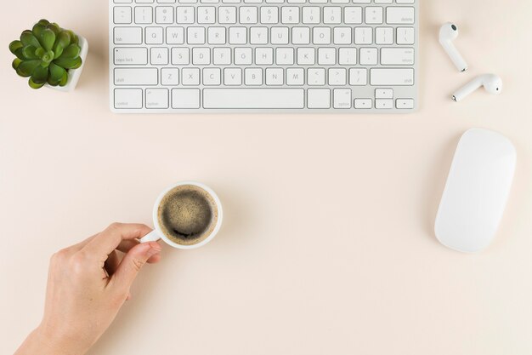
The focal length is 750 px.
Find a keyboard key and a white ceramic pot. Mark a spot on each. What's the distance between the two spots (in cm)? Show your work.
Keyboard key: pixel (253, 98), depth ~ 67.4 cm
White ceramic pot: pixel (74, 71), depth ~ 65.9 cm
Offset across the image ~ 16.0 cm
Depth offset = 67.4 - 65.9 = 1.5 cm
Distance = sqrt(offset across the image**2 + depth offset**2) = sqrt(16.0**2 + 1.5**2) = 16.1 cm
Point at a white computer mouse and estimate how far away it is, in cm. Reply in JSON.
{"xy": [476, 191], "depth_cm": 65.7}
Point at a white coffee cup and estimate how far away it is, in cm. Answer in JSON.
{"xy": [166, 239], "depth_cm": 64.8}
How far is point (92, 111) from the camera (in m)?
0.681
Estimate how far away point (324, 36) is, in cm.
67.3
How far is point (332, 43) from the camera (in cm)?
67.4
